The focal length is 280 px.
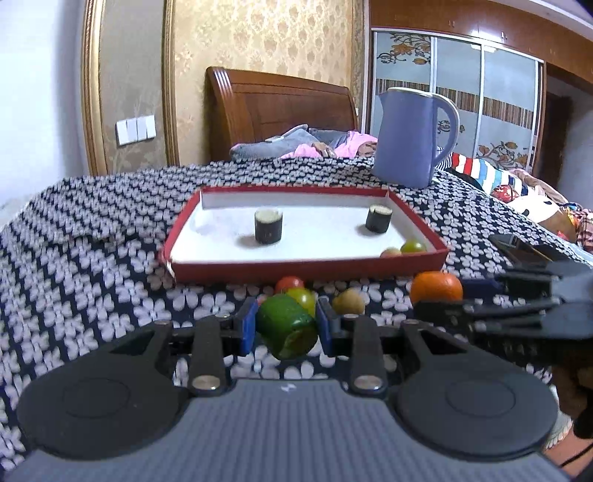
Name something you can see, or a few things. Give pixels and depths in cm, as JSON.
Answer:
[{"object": "wooden headboard", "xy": [281, 111], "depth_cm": 153.3}, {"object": "green pepper-like fruit", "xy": [283, 326], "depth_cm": 11.8}]

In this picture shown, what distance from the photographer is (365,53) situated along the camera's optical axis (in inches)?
104.04

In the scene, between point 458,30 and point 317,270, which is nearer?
point 317,270

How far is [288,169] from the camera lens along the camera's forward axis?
2.105 ft

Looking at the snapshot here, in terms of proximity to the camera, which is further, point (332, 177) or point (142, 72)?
point (142, 72)

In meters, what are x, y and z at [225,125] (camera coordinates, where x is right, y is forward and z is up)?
(-0.291, 1.191, 0.518)

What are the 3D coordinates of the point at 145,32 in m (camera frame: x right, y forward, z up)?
(-0.551, 0.744, 0.789)

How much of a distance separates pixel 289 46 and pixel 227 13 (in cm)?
60.6

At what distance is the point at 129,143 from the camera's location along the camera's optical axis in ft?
2.893

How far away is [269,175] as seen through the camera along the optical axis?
59.6cm

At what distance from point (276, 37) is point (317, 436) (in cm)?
190.8

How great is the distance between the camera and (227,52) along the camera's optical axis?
1174mm

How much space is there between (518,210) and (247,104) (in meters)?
1.344

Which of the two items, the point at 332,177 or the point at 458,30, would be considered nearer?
the point at 332,177

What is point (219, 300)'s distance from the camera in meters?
0.251

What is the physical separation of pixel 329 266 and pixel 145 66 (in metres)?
1.057

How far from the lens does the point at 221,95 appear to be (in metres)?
1.137

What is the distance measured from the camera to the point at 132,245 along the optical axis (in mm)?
315
